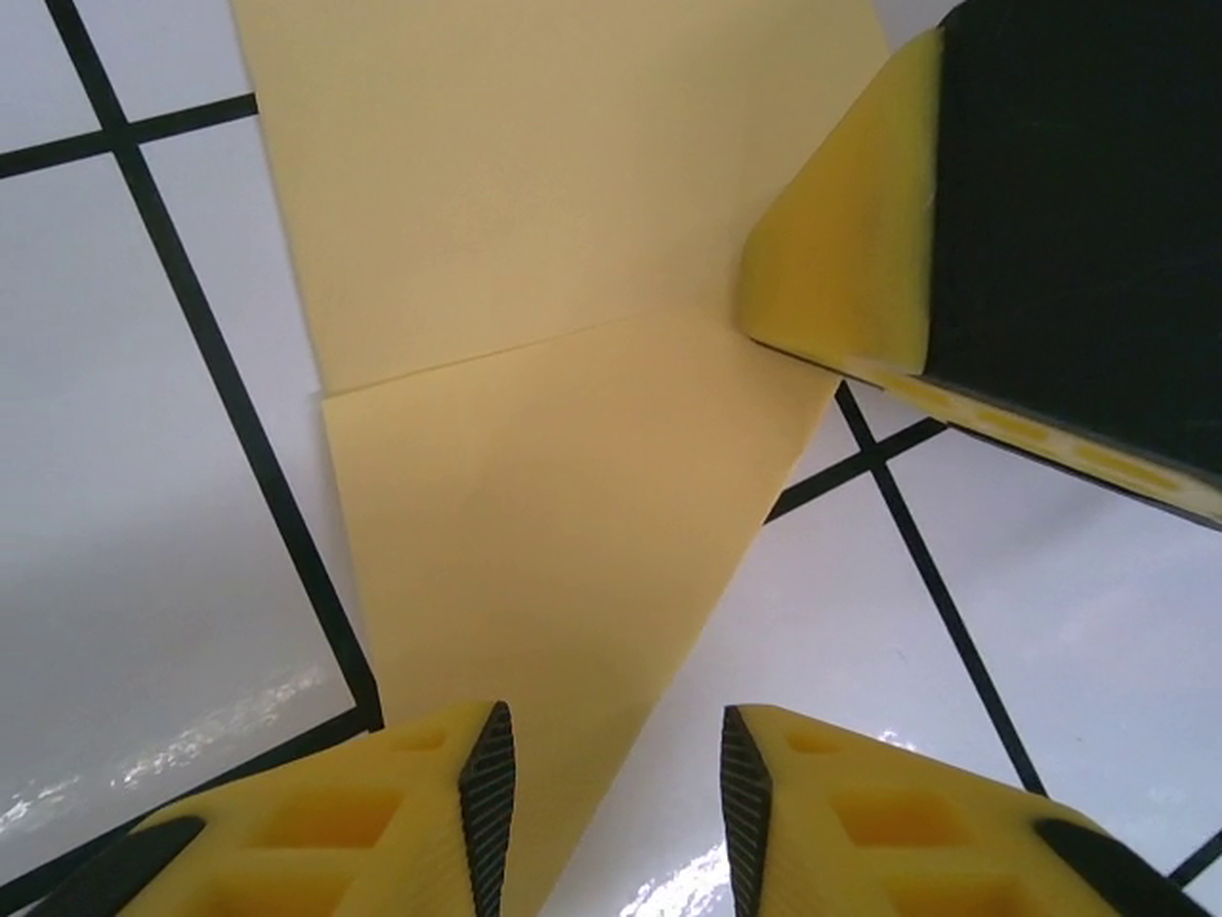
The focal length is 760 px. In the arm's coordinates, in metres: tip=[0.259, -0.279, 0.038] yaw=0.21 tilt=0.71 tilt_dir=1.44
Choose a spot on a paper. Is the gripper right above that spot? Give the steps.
Paper: at (527, 186)
Spot straight below the gripper: (565, 710)
Offset right in the image: about -0.008 m
Offset up in the image: about 0.091 m
Image right, in the arm's axes = (cos(yaw), sin(yaw)) = (cos(0.21), sin(0.21)) = (0.978, 0.208)
Image up, in the arm's axes = (-sin(yaw), cos(yaw)) = (-0.208, 0.978)
Move = offset right * image right + offset up * image up = -0.008 * (0.978, 0.208) + 0.091 * (-0.208, 0.978) = (-0.027, 0.087) m
New position = tip + move = (0.259, -0.279) + (-0.027, 0.087) = (0.232, -0.192) m
Distance to move = sqrt((-0.027)^2 + 0.087^2) = 0.091 m
Lined up (within 0.02 m)? 0.091 >= 0.02, so no
